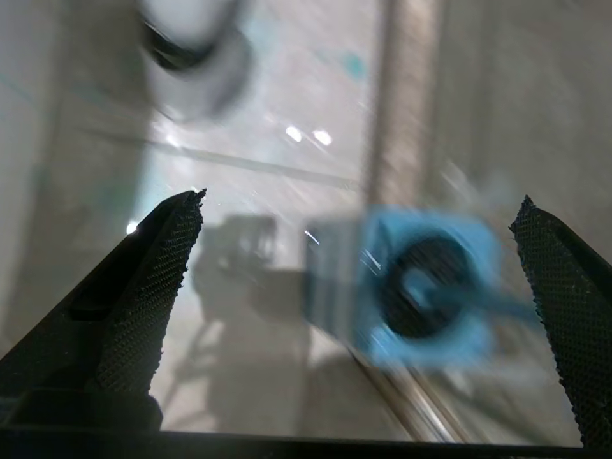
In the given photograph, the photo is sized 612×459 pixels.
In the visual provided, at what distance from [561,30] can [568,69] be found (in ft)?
0.178

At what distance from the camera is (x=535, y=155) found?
51.0 cm

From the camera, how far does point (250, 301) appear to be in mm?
411

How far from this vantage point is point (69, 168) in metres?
0.383

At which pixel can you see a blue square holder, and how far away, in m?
(426,286), 0.274 m

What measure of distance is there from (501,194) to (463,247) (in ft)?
0.828

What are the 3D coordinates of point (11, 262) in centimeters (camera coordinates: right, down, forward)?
(-25.1, 2.8, 35.6)

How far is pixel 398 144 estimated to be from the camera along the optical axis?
45.2cm

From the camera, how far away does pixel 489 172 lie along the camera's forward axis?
495 mm

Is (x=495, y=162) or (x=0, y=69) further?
(x=495, y=162)

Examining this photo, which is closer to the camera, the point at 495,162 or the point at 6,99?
the point at 6,99

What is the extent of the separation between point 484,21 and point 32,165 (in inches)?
20.87

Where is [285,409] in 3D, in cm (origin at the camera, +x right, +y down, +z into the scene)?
(-2.1, 18.2, 41.3)

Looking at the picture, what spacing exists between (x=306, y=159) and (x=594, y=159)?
1.302ft

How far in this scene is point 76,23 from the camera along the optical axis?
15.92 inches

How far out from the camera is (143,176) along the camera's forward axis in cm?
39.6

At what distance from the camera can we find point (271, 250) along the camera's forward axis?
42.1 centimetres
